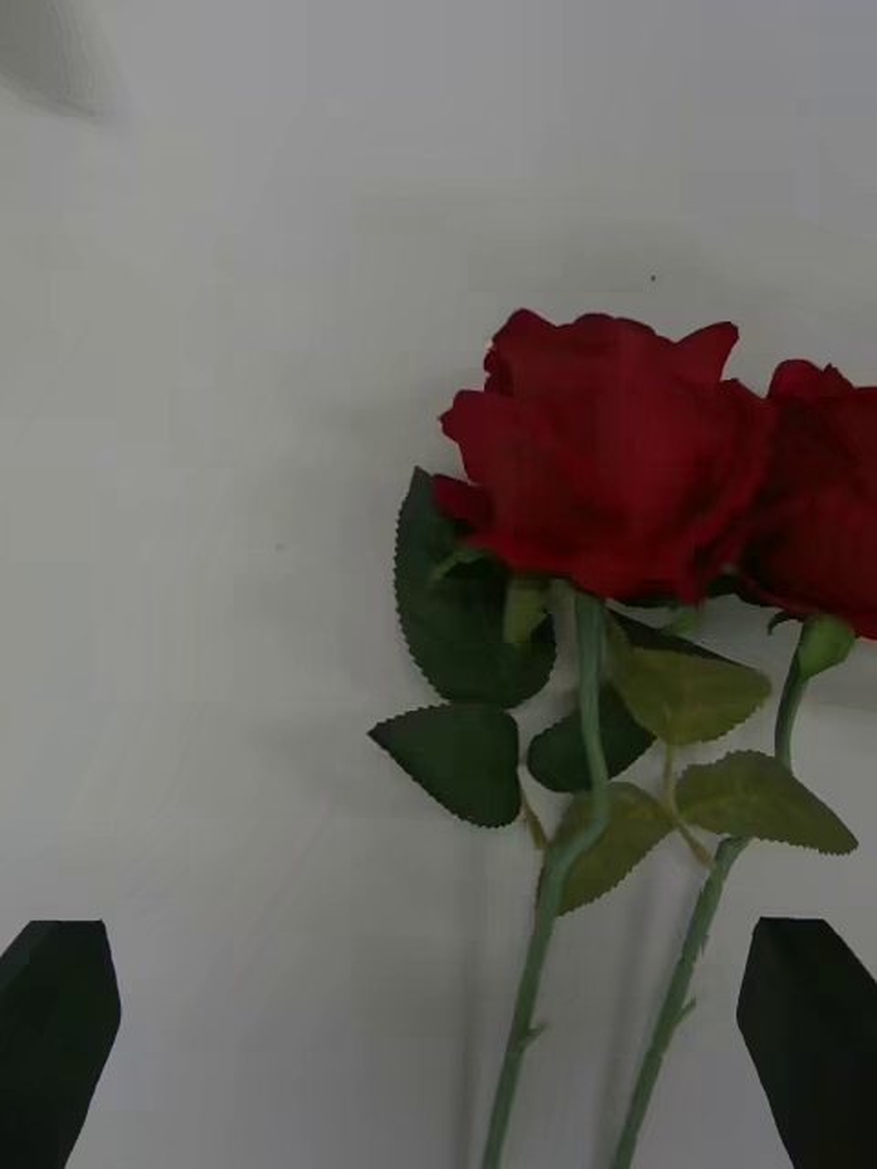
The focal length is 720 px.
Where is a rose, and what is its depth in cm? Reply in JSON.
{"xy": [603, 457], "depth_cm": 14.9}
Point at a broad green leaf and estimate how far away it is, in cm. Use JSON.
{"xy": [474, 764], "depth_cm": 19.6}
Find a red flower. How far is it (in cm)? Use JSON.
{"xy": [813, 525], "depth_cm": 15.7}
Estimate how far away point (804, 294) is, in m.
0.22
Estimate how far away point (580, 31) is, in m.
0.20
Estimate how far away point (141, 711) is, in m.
0.21
